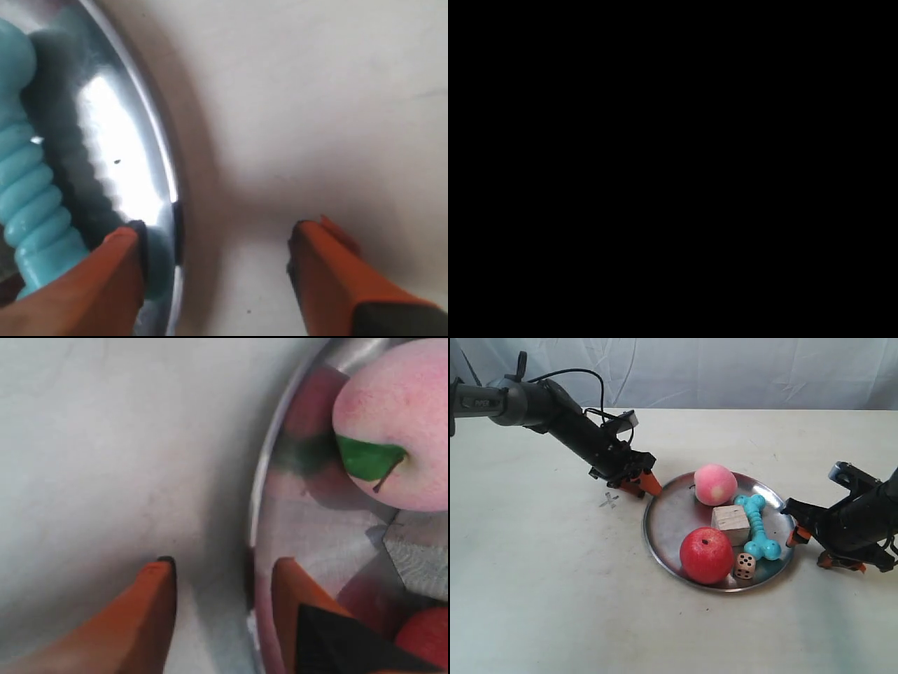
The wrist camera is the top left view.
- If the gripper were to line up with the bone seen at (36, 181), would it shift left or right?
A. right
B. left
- B. left
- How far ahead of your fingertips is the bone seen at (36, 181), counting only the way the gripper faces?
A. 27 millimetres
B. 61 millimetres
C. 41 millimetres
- A. 27 millimetres
